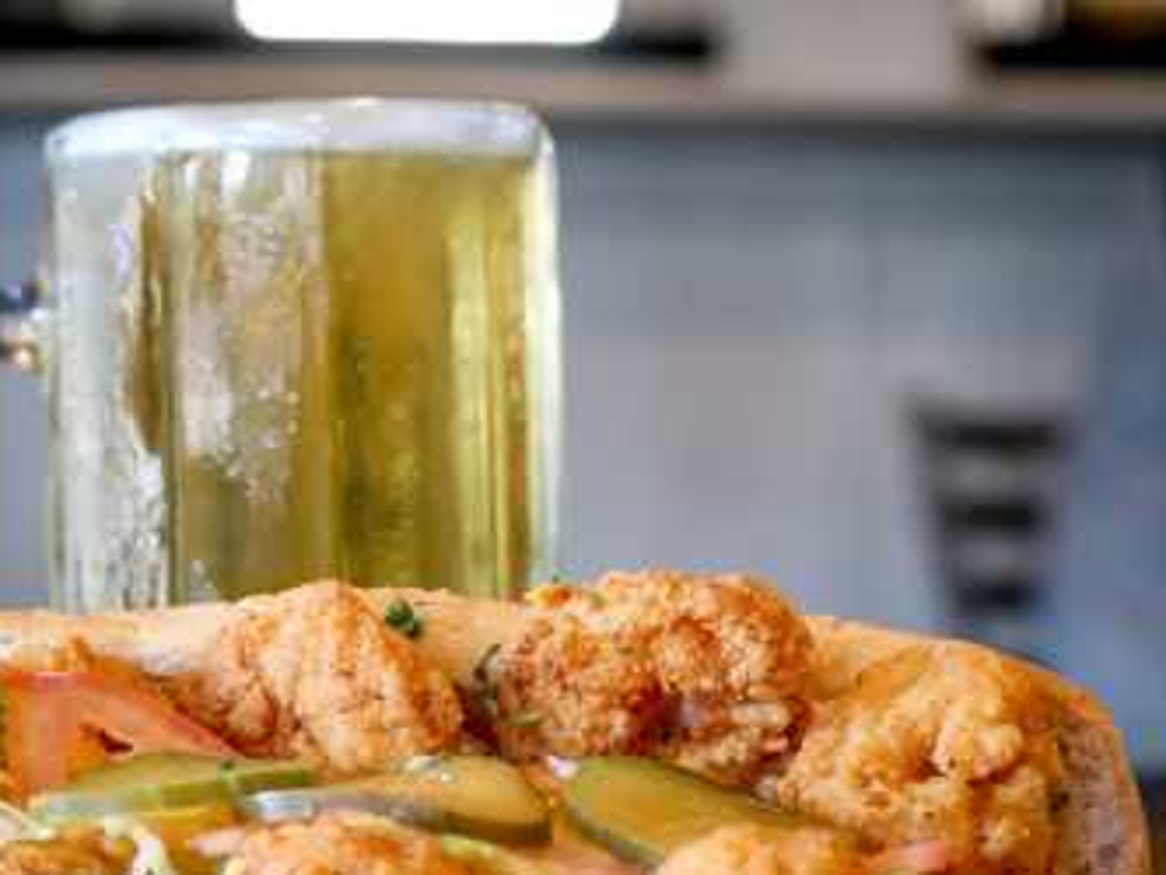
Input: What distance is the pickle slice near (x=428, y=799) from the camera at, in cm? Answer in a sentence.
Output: The pickle slice near (x=428, y=799) lies at roughly 66.0 cm from the camera.
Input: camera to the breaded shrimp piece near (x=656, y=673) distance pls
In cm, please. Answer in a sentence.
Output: From where the picture was taken, the breaded shrimp piece near (x=656, y=673) is about 69.3 cm away.
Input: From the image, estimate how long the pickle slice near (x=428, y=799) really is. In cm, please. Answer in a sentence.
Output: The longest measurement of the pickle slice near (x=428, y=799) is around 4.1 cm.
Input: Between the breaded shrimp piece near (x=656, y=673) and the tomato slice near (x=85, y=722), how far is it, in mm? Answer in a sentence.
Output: The actual distance between the tomato slice near (x=85, y=722) and the breaded shrimp piece near (x=656, y=673) is close to 82 mm.
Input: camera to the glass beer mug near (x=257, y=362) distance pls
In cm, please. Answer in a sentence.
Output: In this image, the depth of the glass beer mug near (x=257, y=362) is roughly 84.4 cm.
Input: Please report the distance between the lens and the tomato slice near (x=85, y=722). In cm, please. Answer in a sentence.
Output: The tomato slice near (x=85, y=722) appears at a camera distance of 68.8 cm.
